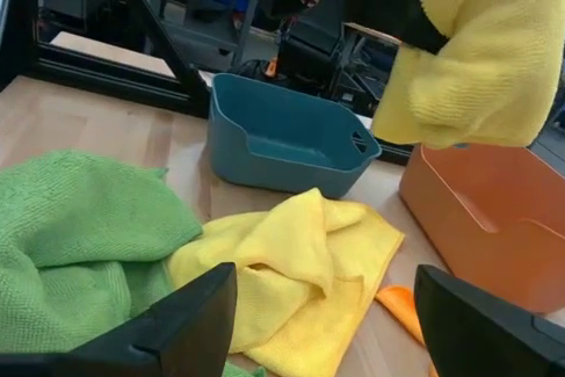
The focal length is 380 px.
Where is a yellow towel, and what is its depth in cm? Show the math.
Position in the image: (311, 248)
Opposite edges: (203, 232), (365, 311)
Apparent span = sqrt((365 - 203)^2 + (311 - 232)^2) = 180 px
Physical span: about 15.4 cm
Depth = focal length * physical span / apparent span = 380 * 15.4 / 180 = 32.5 cm
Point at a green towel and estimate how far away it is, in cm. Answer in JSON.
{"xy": [49, 239], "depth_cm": 22.2}
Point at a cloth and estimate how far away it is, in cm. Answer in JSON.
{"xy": [469, 94], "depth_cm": 20.3}
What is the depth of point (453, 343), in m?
0.08
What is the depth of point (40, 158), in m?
0.24
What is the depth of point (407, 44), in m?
0.24
